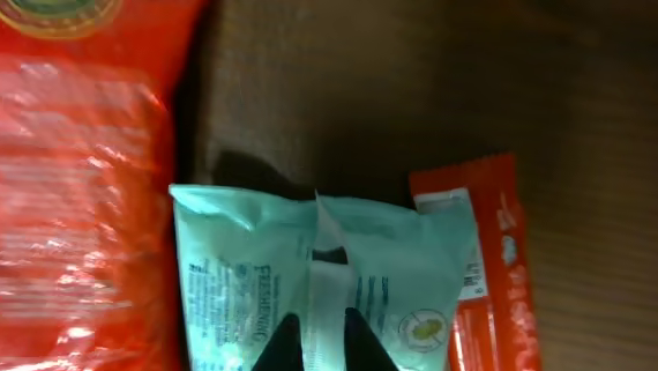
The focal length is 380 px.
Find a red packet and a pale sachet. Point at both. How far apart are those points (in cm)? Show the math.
Red packet: pixel (51, 173), depth ≈ 8.9 cm
Pale sachet: pixel (236, 288), depth ≈ 9.7 cm
Offset across the image ≈ 5.2 cm
Depth offset = 9.7 - 8.9 = 0.8 cm
Straight-line distance = √(offset across the image² + depth offset²) = √(5.2² + 0.8²) = 5.3 cm
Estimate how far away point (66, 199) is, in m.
0.090
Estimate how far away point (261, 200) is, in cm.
10.5
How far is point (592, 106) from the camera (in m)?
0.112
